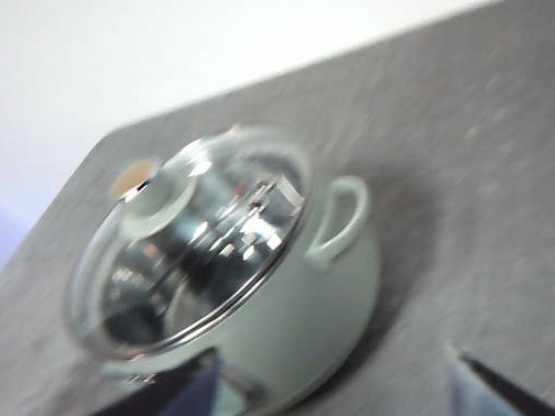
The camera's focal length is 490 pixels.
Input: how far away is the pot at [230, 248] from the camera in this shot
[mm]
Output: 497
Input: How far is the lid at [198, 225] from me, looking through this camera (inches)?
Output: 18.9
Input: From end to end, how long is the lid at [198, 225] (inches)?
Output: 8.6
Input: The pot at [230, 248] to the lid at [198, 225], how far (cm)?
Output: 3.9
